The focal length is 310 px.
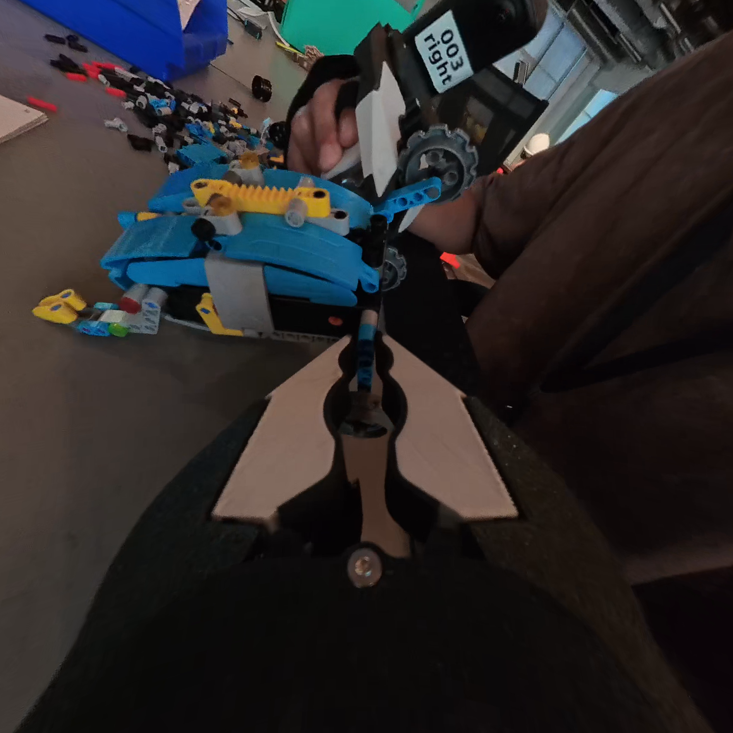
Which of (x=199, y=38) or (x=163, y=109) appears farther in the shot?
(x=199, y=38)

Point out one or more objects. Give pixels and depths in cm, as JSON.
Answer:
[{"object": "small black wheel", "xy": [261, 88], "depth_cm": 52.0}, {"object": "blue bin", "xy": [129, 30], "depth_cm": 35.5}, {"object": "thin blue beam", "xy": [365, 368], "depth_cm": 13.6}, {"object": "grey table", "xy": [77, 436], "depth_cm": 13.8}]

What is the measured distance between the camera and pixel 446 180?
158 mm

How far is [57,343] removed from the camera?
0.156 metres

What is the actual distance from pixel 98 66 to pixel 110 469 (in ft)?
1.471

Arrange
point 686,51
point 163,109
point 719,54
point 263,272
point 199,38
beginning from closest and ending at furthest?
point 263,272, point 719,54, point 163,109, point 199,38, point 686,51

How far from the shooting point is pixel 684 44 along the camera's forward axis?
12.716 ft

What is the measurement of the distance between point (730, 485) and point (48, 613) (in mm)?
335

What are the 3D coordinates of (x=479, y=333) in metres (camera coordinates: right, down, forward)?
(0.136, -0.041, 0.373)

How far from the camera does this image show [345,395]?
0.344ft

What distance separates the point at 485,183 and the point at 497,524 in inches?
21.12

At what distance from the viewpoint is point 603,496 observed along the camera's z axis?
0.231 meters

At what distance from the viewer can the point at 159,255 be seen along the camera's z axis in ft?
0.398

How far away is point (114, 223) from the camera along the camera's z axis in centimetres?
22.0

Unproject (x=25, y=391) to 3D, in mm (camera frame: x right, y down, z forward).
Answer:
(-150, 11, 138)

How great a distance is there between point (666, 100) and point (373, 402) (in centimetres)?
40.8

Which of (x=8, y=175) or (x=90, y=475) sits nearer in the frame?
(x=90, y=475)

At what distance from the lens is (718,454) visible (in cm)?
19.2
